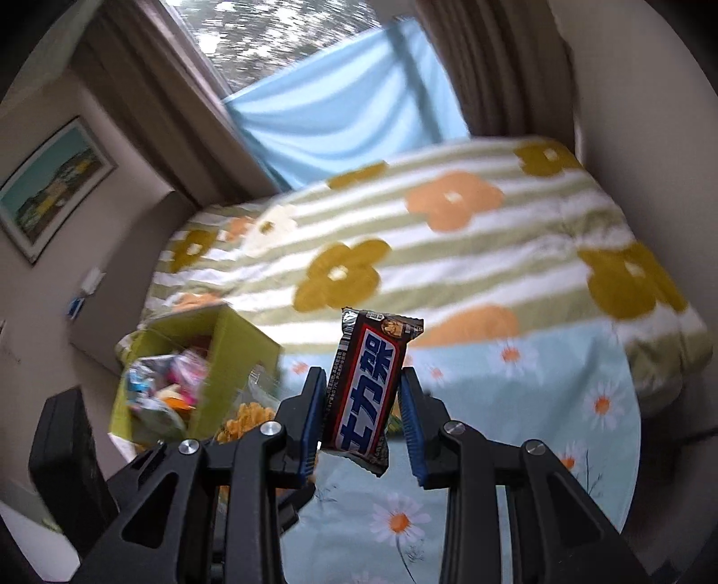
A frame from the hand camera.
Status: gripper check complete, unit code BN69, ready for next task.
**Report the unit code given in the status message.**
BN69

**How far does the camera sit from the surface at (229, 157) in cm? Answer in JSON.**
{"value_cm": 120.6}

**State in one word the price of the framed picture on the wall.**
Unknown

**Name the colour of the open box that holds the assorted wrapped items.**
The open box is yellow-green.

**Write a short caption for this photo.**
Gripper holding a wrapped snack bar in a bedroom

